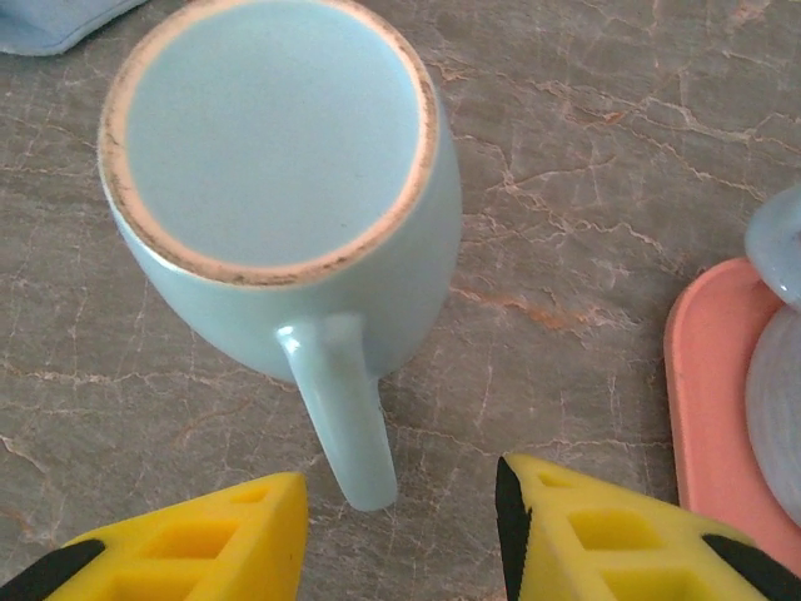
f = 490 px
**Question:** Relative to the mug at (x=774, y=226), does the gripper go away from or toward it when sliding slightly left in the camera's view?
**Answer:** away from

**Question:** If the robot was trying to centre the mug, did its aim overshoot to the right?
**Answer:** no

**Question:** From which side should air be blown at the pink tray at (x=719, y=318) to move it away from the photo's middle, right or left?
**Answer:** left

